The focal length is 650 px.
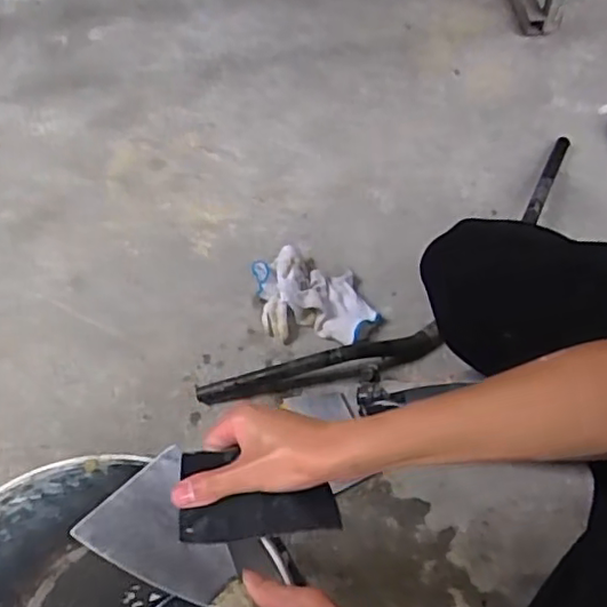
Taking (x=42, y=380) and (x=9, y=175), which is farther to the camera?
(x=9, y=175)

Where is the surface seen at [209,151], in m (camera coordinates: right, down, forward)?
(-0.157, -0.255, 1.095)

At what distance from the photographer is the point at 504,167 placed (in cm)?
106.2

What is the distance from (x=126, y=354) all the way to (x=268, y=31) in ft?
2.269

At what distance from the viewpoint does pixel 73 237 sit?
103.0cm

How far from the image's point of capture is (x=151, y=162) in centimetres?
108.9

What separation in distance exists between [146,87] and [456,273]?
74.7 cm

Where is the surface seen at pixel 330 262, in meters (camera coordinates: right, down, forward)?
(0.041, -0.062, 0.981)

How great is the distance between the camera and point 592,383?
1.428ft

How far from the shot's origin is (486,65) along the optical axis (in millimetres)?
1157

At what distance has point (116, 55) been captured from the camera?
3.969 ft

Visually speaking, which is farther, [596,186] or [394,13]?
[394,13]

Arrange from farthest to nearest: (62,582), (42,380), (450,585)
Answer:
(42,380), (450,585), (62,582)

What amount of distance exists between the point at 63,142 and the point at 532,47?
0.848 metres

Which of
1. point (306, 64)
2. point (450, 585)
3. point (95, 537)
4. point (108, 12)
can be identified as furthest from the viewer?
point (108, 12)

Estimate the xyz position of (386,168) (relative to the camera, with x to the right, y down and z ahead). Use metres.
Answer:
(0.136, -0.220, 1.064)

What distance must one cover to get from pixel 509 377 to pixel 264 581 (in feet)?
0.716

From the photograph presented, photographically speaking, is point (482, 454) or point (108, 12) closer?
point (482, 454)

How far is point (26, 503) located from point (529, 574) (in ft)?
1.912

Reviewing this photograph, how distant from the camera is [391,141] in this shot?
1.094 m

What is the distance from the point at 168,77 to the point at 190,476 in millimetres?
892

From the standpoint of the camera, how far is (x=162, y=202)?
105.0cm

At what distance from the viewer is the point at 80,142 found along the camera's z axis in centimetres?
113.1
